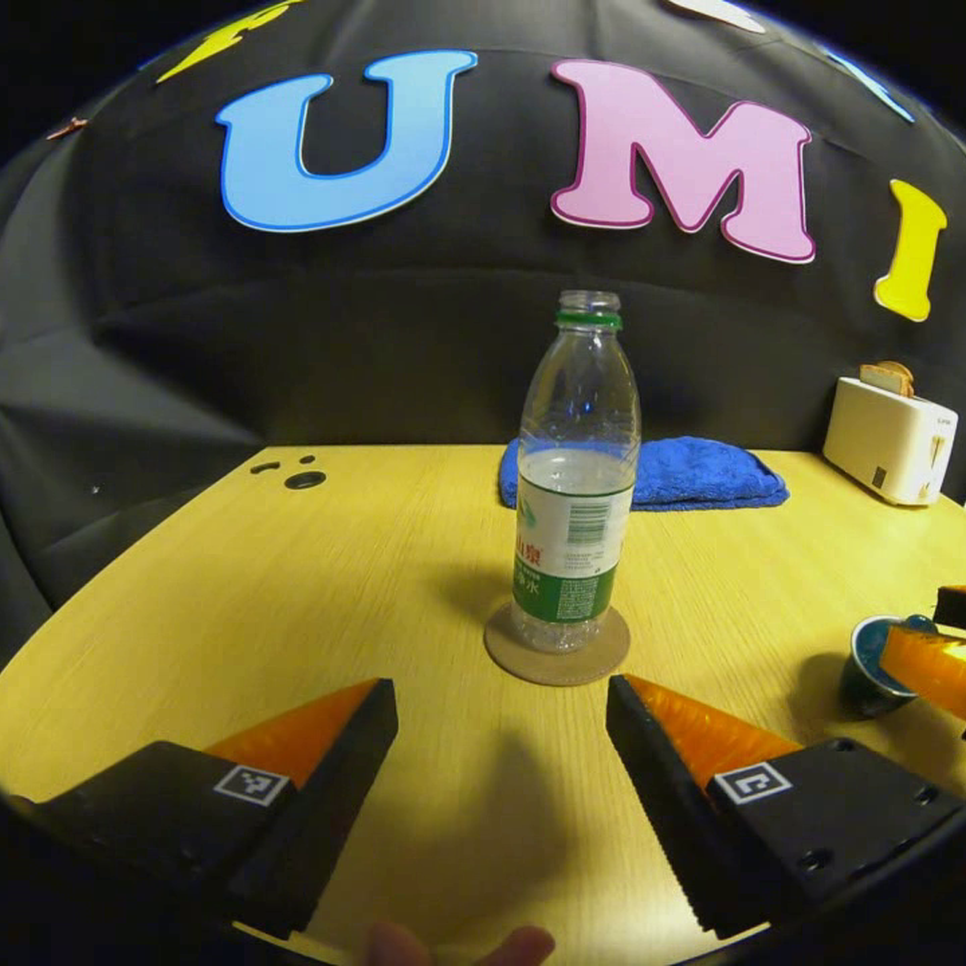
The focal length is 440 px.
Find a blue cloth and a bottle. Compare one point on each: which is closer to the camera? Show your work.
Blue cloth: at (701, 474), depth ≈ 42.1 cm
Bottle: at (582, 397), depth ≈ 18.3 cm
Compare the depths: 18.3 < 42.1
Closer: bottle
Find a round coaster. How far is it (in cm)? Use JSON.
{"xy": [570, 668], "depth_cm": 23.3}
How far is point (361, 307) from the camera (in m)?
0.443
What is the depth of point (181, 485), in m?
0.556
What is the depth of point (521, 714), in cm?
20.6
